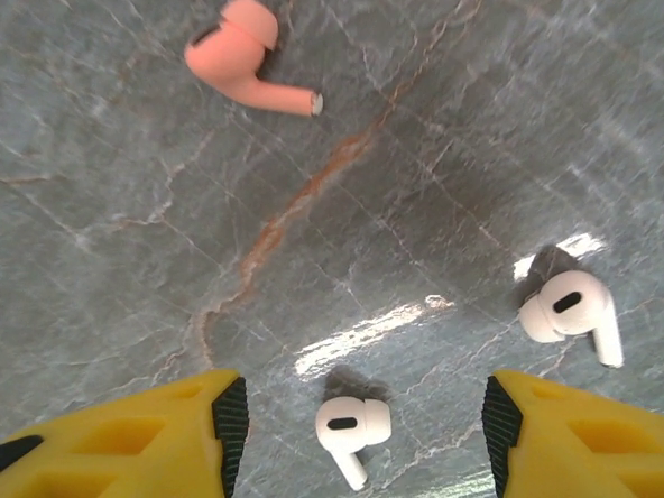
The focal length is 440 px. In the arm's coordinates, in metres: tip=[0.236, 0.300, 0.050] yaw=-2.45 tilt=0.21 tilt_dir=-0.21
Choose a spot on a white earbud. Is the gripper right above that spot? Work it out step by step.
White earbud: pixel (574, 304)
Where the gripper would land: (380, 314)
Error right in the picture ≈ 0.048 m
Error up in the picture ≈ 0.012 m
Picture right, in the arm's axes = (cos(yaw), sin(yaw)) = (cos(-2.45), sin(-2.45)) = (-0.770, -0.638)
Picture up, in the arm's axes = (-sin(yaw), cos(yaw)) = (0.638, -0.770)
Move = error right × picture right + error up × picture up = 0.048 × (-0.770, -0.638) + 0.012 × (0.638, -0.770) = (-0.029, -0.040) m
Goal = tip + move = (0.236, 0.300) + (-0.029, -0.040) = (0.207, 0.260) m
Distance to move = √((-0.029)² + (-0.040)²) = 0.049 m
Lined up (within 0.02 m)? 0.049 ≥ 0.02, so no
